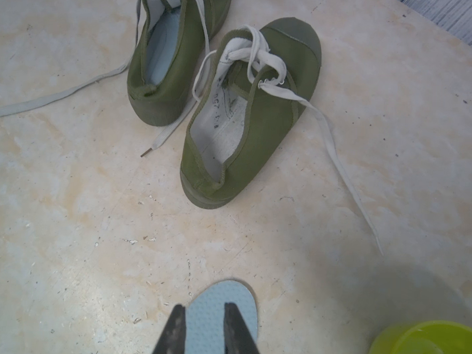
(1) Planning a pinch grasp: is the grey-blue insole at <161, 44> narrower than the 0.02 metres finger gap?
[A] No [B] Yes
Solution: [A]
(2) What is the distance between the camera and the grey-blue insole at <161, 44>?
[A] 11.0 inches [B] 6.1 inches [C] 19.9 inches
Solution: [A]
